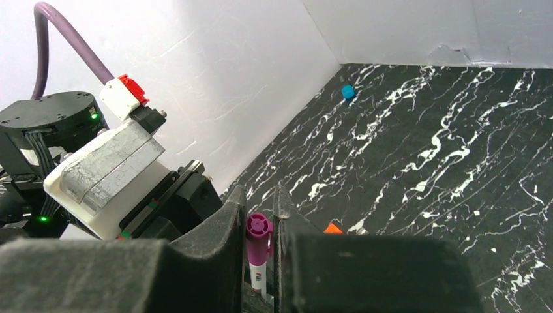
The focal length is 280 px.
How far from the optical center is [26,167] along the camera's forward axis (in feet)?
0.663

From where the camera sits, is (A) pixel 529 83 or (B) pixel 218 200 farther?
(A) pixel 529 83

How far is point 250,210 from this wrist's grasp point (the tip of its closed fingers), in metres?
0.481

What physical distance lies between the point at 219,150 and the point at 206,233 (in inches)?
26.12

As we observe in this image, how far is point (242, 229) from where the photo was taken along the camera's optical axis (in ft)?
0.331

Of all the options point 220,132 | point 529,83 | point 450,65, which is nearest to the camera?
point 529,83

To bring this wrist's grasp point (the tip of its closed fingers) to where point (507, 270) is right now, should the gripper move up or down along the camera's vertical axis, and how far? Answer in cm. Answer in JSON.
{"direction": "down", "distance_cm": 9.8}

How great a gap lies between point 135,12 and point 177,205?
55.4 cm

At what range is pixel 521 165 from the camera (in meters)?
0.346

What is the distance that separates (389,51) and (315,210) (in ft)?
1.333

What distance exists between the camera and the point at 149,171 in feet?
0.588

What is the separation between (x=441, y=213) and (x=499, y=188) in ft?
0.237

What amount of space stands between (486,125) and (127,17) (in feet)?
2.204

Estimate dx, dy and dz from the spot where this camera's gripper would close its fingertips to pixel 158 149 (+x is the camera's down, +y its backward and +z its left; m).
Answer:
(-0.023, 0.006, 0.052)

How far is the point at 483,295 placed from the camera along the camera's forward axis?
28.7cm

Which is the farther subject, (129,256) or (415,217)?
(415,217)

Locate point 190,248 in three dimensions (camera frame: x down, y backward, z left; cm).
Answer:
(2.2, -7.0, 2.2)

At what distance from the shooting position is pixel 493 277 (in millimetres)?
292

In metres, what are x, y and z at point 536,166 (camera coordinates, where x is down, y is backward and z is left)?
(0.009, -0.335, -0.311)

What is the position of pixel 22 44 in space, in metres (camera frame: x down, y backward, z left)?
(-0.209, -0.507, 0.461)

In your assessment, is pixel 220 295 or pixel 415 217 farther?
pixel 415 217

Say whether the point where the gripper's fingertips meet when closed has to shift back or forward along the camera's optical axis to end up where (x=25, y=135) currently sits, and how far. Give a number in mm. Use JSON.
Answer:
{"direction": "forward", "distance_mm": 29}

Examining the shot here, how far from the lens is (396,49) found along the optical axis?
2.027 ft

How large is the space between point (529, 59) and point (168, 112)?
677 mm

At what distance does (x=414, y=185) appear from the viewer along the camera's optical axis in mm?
416

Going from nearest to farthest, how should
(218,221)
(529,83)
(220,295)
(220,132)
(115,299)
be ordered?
(115,299), (220,295), (218,221), (529,83), (220,132)

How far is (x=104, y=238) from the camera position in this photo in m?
0.160
